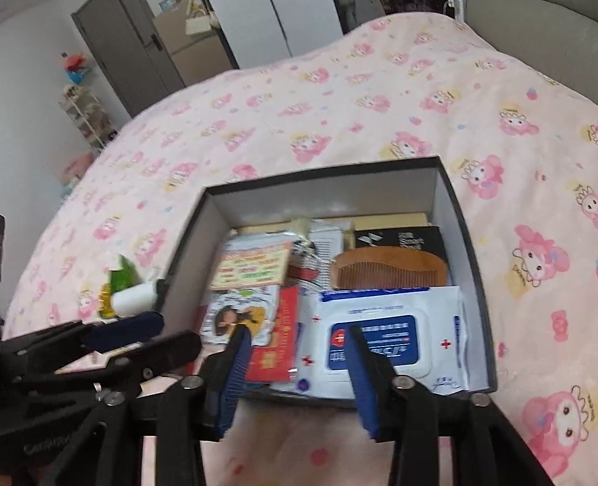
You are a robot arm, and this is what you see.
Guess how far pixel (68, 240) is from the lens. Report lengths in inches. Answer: 23.7 inches
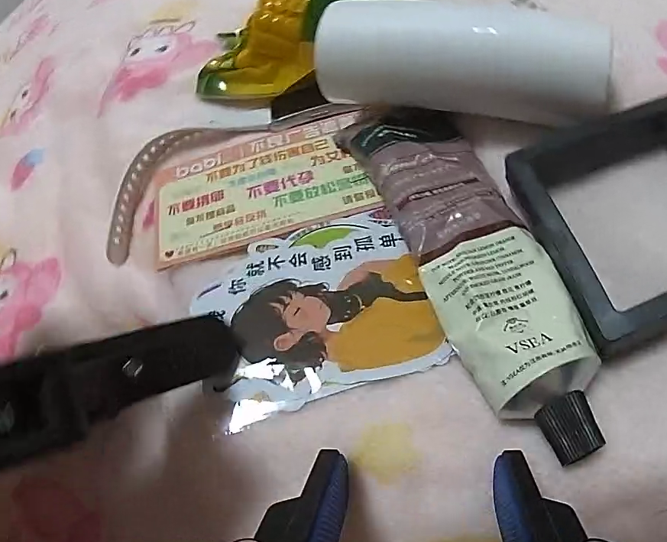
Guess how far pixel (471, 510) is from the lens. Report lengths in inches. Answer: 4.2 inches
